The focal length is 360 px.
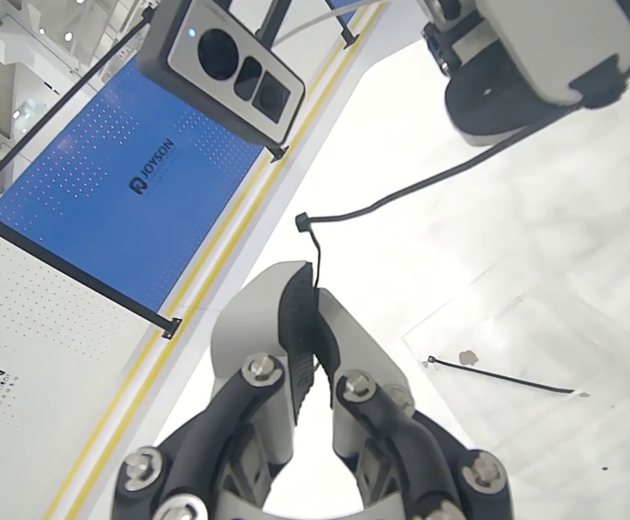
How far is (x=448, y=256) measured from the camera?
31.2 cm

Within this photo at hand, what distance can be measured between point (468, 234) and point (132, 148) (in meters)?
2.128

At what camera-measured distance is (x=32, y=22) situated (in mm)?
3878

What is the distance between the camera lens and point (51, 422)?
168.6cm

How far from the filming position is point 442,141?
1.358 ft

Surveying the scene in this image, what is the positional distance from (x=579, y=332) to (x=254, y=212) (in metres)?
2.305

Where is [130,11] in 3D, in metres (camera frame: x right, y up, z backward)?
(-2.173, 2.927, -4.187)

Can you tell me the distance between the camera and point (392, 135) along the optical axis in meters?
0.493

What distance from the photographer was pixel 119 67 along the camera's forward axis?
1.988m

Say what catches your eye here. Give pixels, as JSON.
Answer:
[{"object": "clear sheet", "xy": [610, 342]}, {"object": "zip tie", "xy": [304, 220]}]

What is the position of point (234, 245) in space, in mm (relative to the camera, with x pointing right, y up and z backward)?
(-518, 95, -2295)

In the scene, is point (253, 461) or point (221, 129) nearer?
point (253, 461)

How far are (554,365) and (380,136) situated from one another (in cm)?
38.4

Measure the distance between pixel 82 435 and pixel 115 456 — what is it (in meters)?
0.253

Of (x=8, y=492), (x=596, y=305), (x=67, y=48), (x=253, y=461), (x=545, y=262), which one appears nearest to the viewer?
(x=253, y=461)

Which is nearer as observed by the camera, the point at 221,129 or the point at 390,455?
the point at 390,455

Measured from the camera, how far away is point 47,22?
3977 millimetres

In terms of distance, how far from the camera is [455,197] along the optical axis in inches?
13.74
